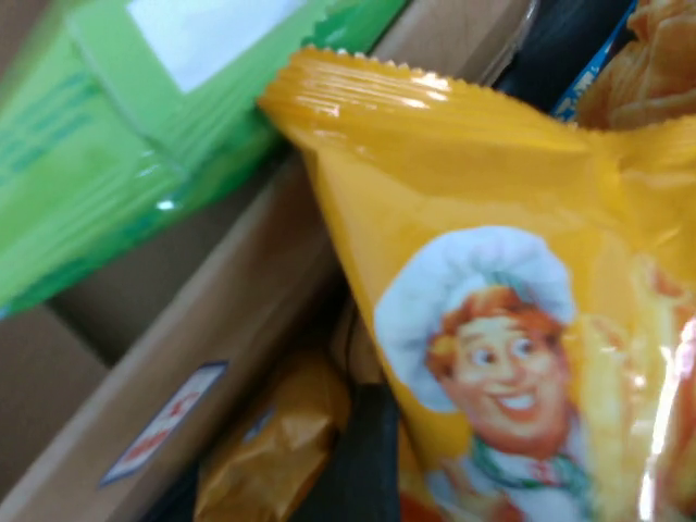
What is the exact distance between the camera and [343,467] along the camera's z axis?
84mm

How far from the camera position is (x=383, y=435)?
90 millimetres

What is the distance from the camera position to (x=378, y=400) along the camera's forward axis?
0.101 m

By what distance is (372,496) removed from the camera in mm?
76

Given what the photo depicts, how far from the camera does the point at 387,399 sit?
10.1 cm

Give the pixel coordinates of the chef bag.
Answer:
[489, 326]

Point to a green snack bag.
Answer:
(132,140)

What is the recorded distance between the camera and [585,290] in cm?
9.0
